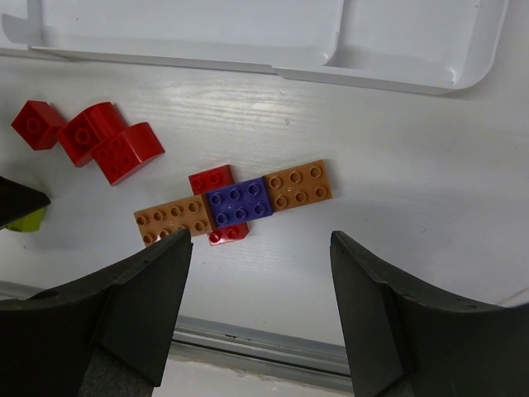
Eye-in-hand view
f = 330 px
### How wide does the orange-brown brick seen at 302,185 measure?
1.2 inches

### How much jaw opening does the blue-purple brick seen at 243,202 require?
1.2 inches

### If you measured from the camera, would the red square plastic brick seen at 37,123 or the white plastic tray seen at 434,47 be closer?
The white plastic tray

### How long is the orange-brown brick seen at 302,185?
1.9 inches

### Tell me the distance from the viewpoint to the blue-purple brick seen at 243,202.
10.1 inches

